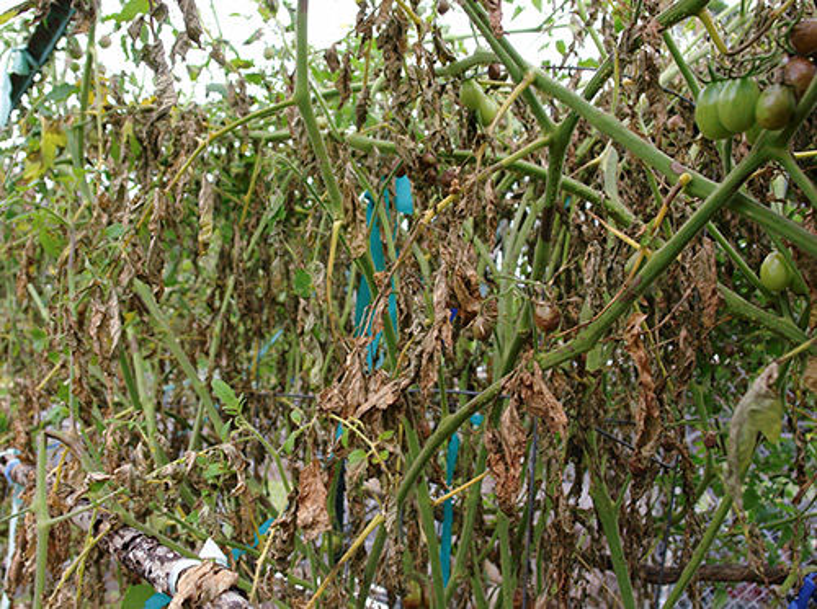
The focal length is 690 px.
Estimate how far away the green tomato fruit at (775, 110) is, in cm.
52.6
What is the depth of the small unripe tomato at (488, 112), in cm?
92.9
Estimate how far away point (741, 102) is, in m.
0.564
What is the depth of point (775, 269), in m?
0.881
